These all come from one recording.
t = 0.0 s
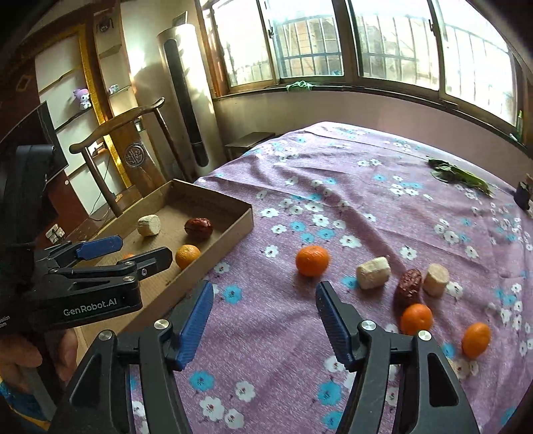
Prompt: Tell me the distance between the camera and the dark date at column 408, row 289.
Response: Approx. 16 centimetres.

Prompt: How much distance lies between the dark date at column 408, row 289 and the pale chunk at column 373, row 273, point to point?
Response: Approx. 4 centimetres.

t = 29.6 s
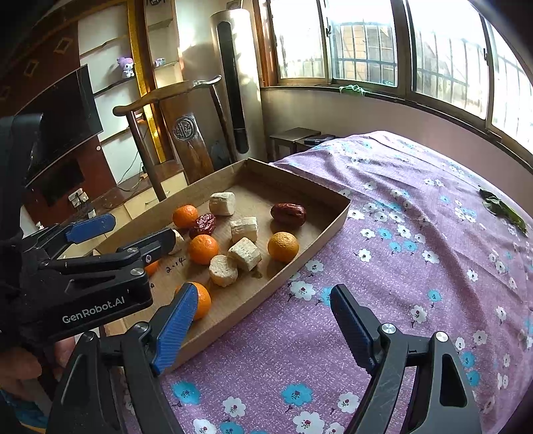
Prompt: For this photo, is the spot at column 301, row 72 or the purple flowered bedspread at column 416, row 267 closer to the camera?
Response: The purple flowered bedspread at column 416, row 267.

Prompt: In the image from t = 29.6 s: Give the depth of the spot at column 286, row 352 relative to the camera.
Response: Approx. 16 centimetres.

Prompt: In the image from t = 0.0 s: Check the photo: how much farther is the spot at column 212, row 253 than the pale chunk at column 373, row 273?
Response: Approx. 6 centimetres.

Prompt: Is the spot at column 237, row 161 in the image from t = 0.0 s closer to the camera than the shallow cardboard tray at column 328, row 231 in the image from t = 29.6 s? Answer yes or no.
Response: No.

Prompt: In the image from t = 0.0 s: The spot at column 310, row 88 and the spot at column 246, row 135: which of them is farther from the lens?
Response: The spot at column 246, row 135.

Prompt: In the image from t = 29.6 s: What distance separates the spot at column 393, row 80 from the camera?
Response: Approx. 96 centimetres.

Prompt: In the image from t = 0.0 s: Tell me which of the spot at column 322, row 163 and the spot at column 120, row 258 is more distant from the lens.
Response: The spot at column 322, row 163.

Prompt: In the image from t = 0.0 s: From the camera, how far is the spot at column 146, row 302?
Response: Approx. 21 centimetres.

